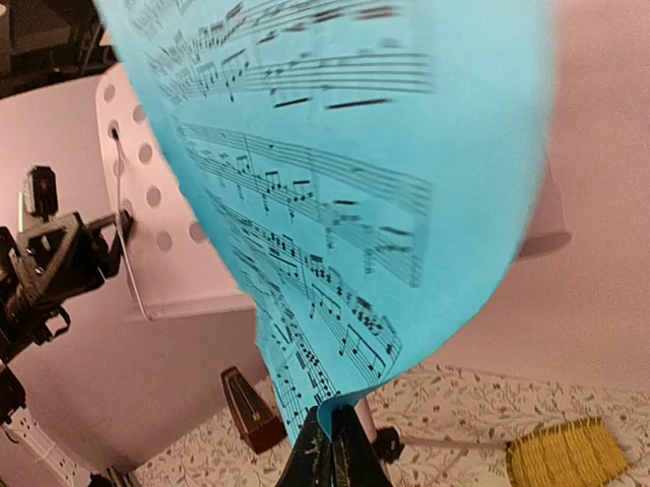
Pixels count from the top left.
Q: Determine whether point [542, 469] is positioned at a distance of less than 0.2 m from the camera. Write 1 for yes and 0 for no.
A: 0
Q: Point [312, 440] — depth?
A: 0.072 m
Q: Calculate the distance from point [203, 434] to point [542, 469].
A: 0.769 m
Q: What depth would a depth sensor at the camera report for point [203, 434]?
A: 0.755 m
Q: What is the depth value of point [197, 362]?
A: 0.872 m
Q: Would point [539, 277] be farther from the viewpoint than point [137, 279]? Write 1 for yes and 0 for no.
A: 1
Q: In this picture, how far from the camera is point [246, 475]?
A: 0.604 m
